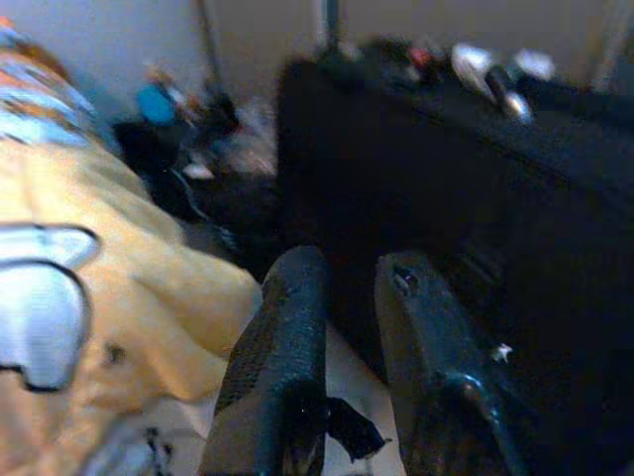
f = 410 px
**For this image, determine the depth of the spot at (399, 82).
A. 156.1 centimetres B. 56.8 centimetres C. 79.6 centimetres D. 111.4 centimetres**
B. 56.8 centimetres

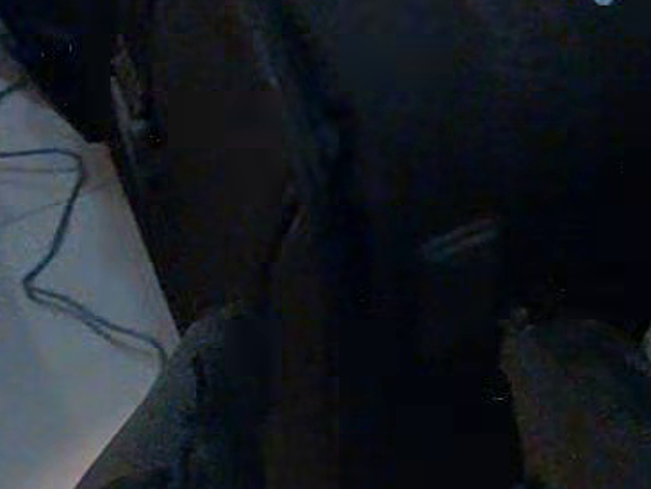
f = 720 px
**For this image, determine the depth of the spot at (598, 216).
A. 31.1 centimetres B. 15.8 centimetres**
A. 31.1 centimetres

